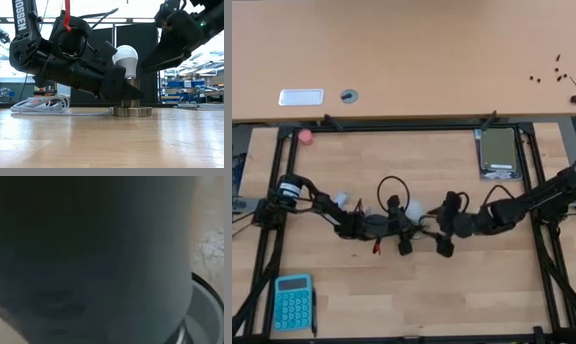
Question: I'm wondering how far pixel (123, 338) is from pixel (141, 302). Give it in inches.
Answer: 0.3 in

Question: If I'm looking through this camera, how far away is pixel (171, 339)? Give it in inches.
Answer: 2.8 in

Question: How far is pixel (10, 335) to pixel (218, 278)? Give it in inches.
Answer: 4.8 in

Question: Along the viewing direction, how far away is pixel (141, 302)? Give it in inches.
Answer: 2.3 in

